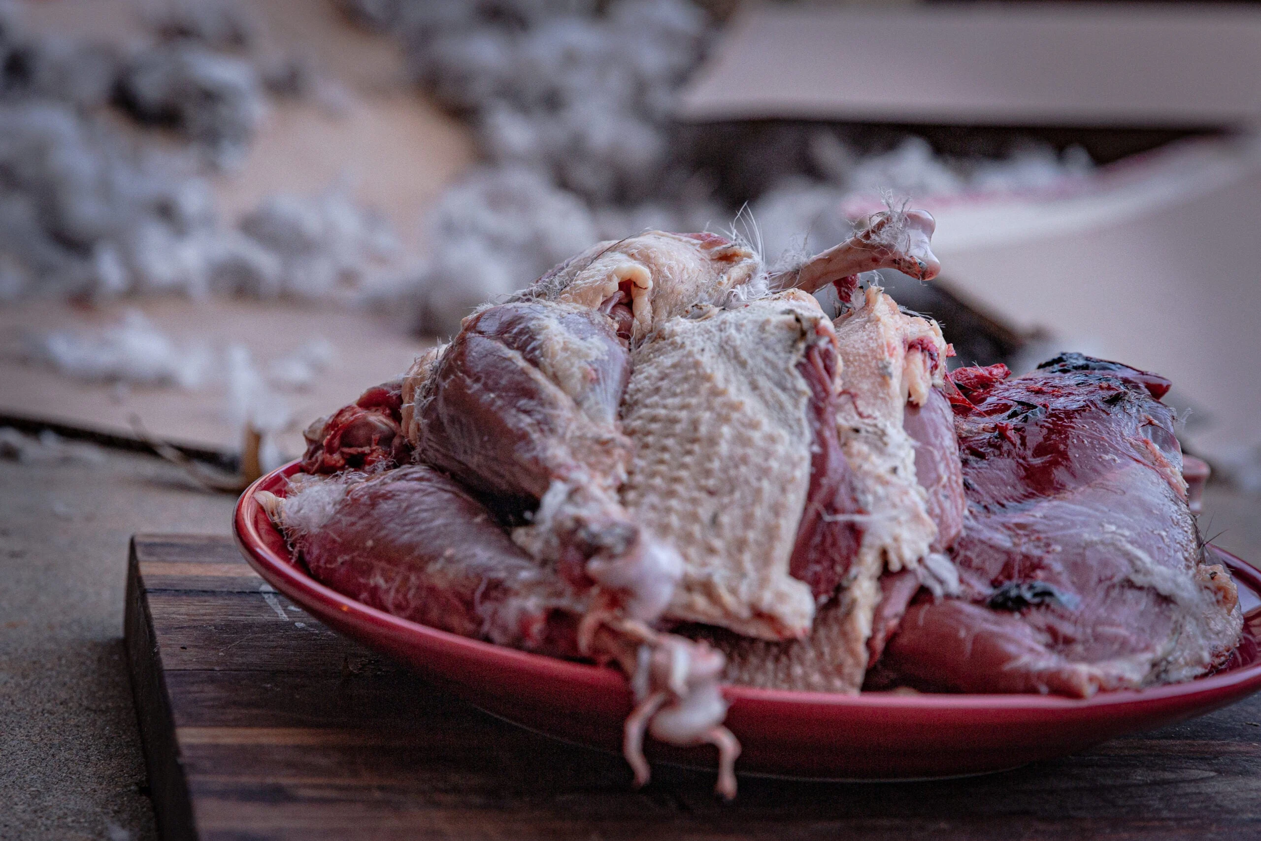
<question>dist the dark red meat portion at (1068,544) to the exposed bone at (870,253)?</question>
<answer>about 9.4 centimetres</answer>
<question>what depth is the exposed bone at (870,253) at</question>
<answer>about 46.9 centimetres</answer>
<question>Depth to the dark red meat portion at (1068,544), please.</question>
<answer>about 43.3 centimetres</answer>
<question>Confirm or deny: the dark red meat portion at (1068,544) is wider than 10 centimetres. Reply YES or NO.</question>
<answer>NO</answer>
